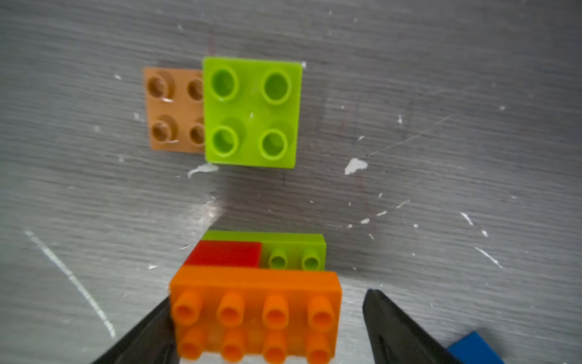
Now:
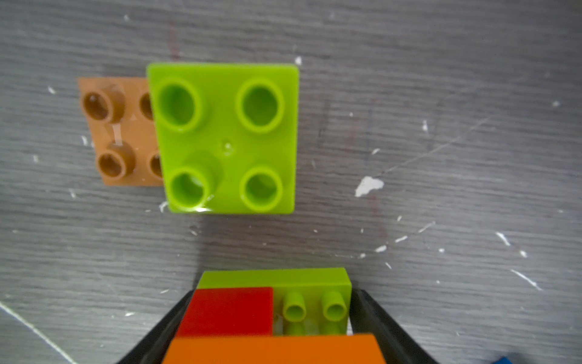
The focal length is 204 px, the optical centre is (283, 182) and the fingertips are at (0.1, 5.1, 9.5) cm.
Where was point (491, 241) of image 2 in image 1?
[457, 220]
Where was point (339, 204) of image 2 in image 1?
[331, 180]
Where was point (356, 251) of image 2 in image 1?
[345, 221]
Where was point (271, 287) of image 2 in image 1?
[260, 242]
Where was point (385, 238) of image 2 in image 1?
[368, 212]
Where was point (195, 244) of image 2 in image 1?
[213, 207]
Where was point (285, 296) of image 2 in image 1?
[272, 250]
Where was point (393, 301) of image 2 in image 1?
[375, 270]
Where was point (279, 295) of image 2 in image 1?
[267, 249]
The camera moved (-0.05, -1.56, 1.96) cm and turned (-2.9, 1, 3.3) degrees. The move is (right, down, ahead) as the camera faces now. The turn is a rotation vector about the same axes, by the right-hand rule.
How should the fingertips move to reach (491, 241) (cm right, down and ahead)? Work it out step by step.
In image 1: (457, 220)
Lens distortion: small
Corrected for the turn = (457, 220) rotated by (2.9, -1, -3.3) degrees = (451, 199)
Parallax in y = 199 − 241 = -42 px
Pixels from centre = 199 − 182 = 17 px
Depth = (focal length × move down − pixels from centre × move ahead) / parallax = (204 × (-1.56) − 17 × 1.96) / (-42) = (-318.24 − 33.32) / (-42) = -351.56 / (-42) = 8.4 cm
Right of the camera = (x − centre x) × depth / focal length = (491 − 283) × 8.4 / 204 = 8.6 cm
Down from the camera = (y − centre y) × depth / focal length = (241 − 182) × 8.4 / 204 = 2.4 cm
From the fingertips = (right, down, depth) − fingertips = (8.6, 2.4, 8.4) − (0.1, 5.1, 9.5) = (8.5, -2.7, -1.1) cm
Between the fingers? no
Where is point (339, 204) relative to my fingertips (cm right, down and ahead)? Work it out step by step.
In image 1: (331, 180)
Lens distortion: small
Corrected for the turn = (331, 180) rotated by (2.9, -1, -3.3) degrees = (327, 167)
Parallax in y = 167 − 204 = -37 px
Pixels from centre = 167 − 182 = -15 px
Depth = (focal length × move down − pixels from centre × move ahead) / parallax = (204 × (-1.56) − (-15) × 1.96) / (-37) = (-318.24 − (-29.4)) / (-37) = -288.84 / (-37) = 7.8 cm
Right of the camera = (x − centre x) × depth / focal length = (339 − 283) × 7.8 / 204 = 2.1 cm
Down from the camera = (y − centre y) × depth / focal length = (204 − 182) × 7.8 / 204 = 0.8 cm
From the fingertips = (right, down, depth) − fingertips = (2.1, 0.8, 7.8) − (0.1, 5.1, 9.5) = (2.0, -4.3, -1.7) cm
Between the fingers? no
